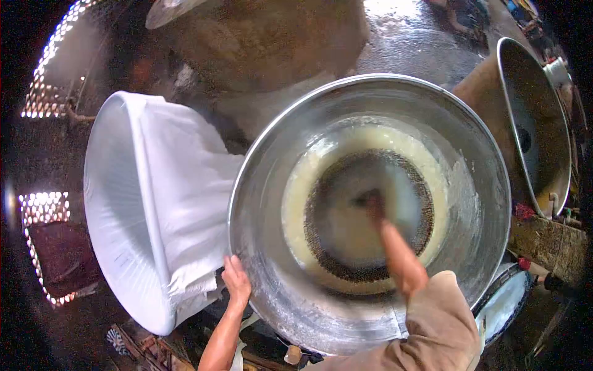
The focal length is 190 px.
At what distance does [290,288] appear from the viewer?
2.043 ft

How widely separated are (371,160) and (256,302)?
616 mm

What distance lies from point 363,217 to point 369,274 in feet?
0.826

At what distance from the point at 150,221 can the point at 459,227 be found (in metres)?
0.949

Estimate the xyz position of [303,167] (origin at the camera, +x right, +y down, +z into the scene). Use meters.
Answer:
(0.001, -0.083, 0.792)

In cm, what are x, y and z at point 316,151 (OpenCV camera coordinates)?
(5.4, -14.6, 77.3)

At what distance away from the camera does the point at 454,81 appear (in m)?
0.866

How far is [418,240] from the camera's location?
26.44 inches

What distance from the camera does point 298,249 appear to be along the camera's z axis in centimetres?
78.3

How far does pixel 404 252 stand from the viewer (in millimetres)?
400

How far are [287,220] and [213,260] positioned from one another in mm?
408

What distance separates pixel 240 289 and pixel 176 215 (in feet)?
0.763

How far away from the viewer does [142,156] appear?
28.5 centimetres

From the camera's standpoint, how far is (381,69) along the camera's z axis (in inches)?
39.18

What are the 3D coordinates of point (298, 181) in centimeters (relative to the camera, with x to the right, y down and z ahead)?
(-2.1, -2.3, 79.5)

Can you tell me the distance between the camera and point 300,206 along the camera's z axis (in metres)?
0.794

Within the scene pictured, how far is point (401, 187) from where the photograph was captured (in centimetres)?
70.3

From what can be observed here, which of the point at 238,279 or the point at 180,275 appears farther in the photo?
the point at 238,279

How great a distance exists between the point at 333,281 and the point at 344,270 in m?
0.069
